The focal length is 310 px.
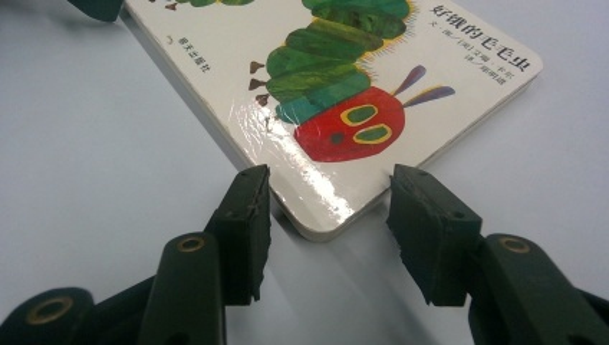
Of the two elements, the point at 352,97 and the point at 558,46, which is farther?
the point at 558,46

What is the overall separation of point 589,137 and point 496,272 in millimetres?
110

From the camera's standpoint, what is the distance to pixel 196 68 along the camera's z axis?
13.5 cm

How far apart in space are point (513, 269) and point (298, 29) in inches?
5.41

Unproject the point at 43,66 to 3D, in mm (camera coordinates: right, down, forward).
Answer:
(-128, -52, 153)

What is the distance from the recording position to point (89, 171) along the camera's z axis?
12.1cm

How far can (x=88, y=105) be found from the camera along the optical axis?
13.9cm

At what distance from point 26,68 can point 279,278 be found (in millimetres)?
163

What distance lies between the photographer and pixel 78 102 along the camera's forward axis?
0.459ft

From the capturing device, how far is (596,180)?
116mm

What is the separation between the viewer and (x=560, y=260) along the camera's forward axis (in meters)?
0.102

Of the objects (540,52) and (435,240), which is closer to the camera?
(435,240)

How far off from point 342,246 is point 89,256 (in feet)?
0.277

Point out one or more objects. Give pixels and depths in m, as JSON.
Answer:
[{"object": "book", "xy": [338, 94], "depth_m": 0.128}]

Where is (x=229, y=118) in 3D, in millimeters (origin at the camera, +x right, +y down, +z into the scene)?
(-28, -20, 116)

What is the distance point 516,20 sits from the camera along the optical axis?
0.536 ft

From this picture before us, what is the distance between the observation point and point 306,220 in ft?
0.319

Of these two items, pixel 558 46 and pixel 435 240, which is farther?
pixel 558 46
